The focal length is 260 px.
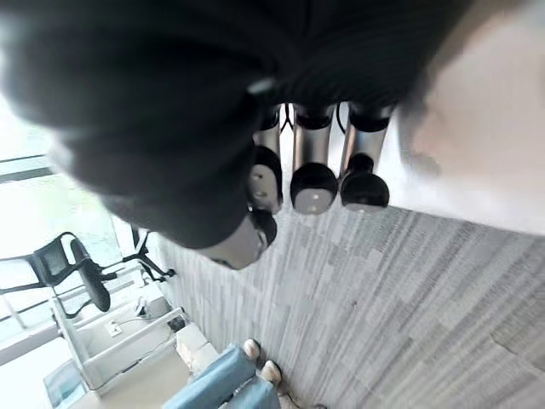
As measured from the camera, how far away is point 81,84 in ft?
0.149

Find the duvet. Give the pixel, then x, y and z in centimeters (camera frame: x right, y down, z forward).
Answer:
(485, 145), at (10.4, -3.3, 12.1)

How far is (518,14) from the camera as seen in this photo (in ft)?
0.318

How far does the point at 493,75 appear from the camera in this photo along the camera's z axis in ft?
0.357

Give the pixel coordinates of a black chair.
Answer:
[69, 264]

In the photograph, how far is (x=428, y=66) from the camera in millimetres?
126

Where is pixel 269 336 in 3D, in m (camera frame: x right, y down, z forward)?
(0.018, 0.560, 1.177)

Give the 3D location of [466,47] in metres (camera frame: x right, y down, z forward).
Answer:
(0.088, -0.073, 0.111)

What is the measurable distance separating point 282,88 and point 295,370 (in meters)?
1.257

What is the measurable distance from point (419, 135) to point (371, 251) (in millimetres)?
671

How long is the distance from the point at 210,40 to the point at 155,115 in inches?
0.72

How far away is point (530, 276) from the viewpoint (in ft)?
1.659

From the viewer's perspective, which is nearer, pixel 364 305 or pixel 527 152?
pixel 527 152

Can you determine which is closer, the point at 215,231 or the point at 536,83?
the point at 215,231

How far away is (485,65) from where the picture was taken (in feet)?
0.359

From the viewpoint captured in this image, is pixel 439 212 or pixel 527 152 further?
pixel 439 212

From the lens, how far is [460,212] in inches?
5.62

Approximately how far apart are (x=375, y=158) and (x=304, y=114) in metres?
0.041

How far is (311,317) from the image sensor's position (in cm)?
97.4
